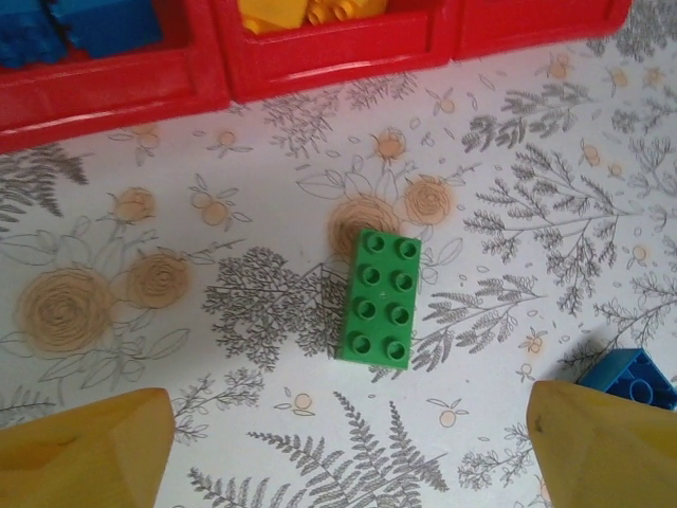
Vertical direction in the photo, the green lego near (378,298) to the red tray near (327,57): up.
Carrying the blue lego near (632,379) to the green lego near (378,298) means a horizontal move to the left in the frame.
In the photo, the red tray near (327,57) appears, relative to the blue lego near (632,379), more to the left.
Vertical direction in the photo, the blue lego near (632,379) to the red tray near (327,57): up.
